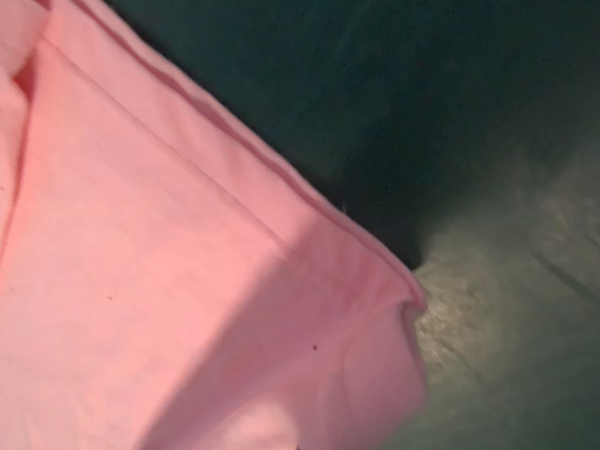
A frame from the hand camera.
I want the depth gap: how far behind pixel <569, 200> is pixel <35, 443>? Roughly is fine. 0.12 metres
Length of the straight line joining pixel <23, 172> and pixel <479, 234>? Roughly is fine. 0.17 metres
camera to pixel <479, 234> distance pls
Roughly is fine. 0.11 metres
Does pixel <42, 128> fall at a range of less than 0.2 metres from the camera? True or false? true
